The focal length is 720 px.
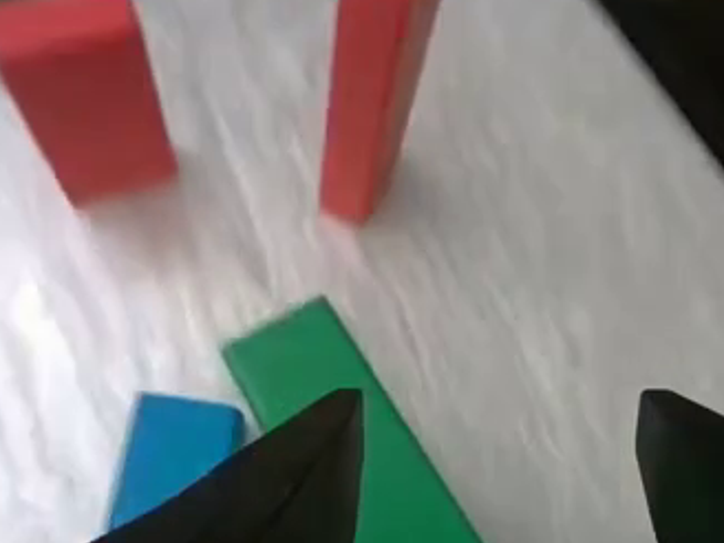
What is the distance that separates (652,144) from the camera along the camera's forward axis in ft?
0.750

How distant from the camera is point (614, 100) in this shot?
0.235 meters

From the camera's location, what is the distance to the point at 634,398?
0.630 feet

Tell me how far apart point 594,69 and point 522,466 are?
0.137 m

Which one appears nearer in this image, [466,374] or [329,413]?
[329,413]

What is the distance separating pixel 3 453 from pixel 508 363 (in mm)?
128

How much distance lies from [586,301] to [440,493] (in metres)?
0.075

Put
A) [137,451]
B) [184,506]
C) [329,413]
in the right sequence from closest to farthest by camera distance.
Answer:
1. [184,506]
2. [329,413]
3. [137,451]

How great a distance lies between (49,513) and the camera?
0.555 ft

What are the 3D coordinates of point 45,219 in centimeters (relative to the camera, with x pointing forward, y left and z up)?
(20.0, 8.5, 1.4)

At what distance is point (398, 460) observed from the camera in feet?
0.544

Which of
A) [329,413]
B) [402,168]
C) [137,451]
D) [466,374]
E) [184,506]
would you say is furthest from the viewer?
[402,168]

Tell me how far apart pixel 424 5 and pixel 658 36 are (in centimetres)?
14.0

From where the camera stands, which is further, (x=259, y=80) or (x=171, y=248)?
(x=259, y=80)

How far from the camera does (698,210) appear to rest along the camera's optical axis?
0.721 feet

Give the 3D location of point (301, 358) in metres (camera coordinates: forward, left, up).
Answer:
(0.174, 0.014, -0.021)

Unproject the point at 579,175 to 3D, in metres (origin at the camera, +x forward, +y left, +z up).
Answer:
(0.221, -0.068, 0.030)

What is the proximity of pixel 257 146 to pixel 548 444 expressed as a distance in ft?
0.389

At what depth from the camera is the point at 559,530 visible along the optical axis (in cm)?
17.5

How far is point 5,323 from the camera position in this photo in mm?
187

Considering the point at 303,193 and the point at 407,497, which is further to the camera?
the point at 303,193

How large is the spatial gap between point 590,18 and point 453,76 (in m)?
0.059

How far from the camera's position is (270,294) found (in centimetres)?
19.6
